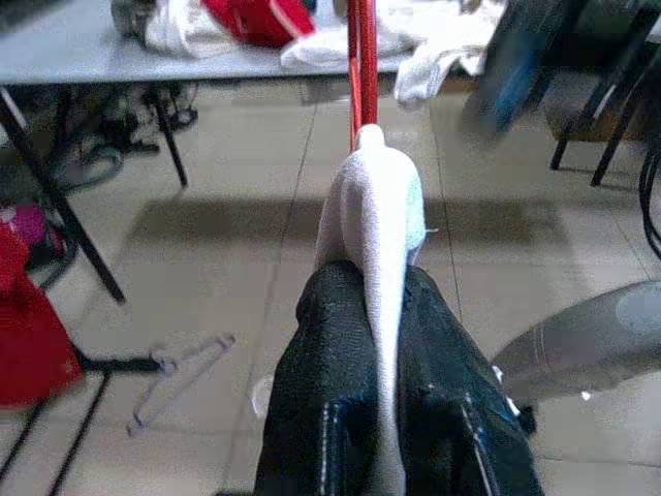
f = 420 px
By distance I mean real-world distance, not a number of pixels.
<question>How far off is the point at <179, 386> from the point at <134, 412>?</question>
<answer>11.4 centimetres</answer>
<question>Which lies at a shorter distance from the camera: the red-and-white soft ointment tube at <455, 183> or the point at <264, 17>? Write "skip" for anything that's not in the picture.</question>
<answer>skip</answer>
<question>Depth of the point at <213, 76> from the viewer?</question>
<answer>72.2 centimetres</answer>
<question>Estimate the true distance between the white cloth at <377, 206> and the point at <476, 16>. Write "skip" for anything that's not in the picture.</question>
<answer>77.3 centimetres</answer>
